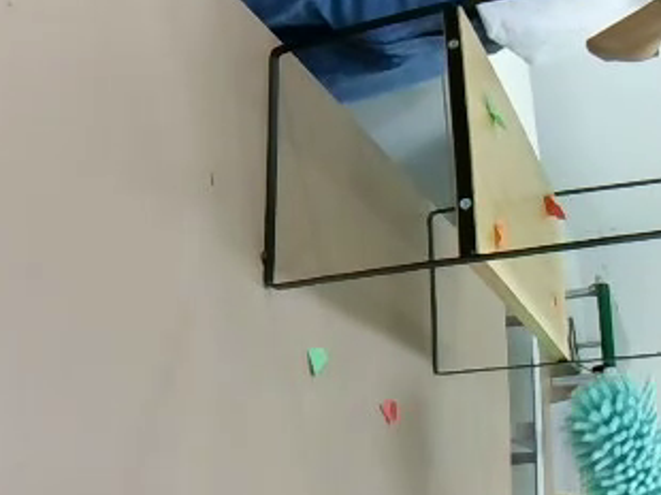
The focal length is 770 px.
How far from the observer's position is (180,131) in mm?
496

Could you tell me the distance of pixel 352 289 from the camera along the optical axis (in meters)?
0.71

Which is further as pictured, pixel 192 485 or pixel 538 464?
pixel 538 464

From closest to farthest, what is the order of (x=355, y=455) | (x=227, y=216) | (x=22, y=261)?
(x=22, y=261) → (x=227, y=216) → (x=355, y=455)

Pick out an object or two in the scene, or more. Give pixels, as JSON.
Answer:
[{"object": "shelf", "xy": [521, 278]}]

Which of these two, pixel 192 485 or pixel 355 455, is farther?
pixel 355 455

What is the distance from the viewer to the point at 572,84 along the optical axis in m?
2.65

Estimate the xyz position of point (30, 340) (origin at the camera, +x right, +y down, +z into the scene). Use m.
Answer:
(-0.144, 0.042, 0.350)

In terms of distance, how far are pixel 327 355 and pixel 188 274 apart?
19.9cm

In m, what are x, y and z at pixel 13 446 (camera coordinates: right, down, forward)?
(-0.146, 0.090, 0.326)

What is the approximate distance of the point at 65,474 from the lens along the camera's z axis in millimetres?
352

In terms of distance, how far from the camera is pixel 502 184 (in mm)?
584

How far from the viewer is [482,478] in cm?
105.2

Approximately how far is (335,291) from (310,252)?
0.179ft

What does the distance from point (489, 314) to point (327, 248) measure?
1.915 ft

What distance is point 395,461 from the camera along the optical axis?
0.76m

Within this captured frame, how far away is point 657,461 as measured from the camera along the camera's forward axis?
68.2 cm

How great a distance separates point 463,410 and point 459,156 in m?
0.55
